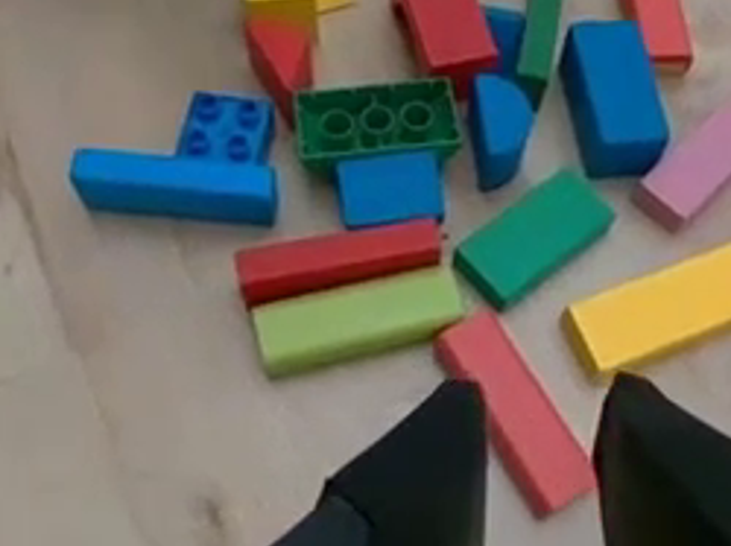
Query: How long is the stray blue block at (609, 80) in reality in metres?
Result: About 0.067 m
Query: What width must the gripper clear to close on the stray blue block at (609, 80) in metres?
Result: About 0.036 m
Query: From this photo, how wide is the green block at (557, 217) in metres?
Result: About 0.031 m
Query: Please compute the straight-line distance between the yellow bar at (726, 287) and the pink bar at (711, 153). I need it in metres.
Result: About 0.061 m
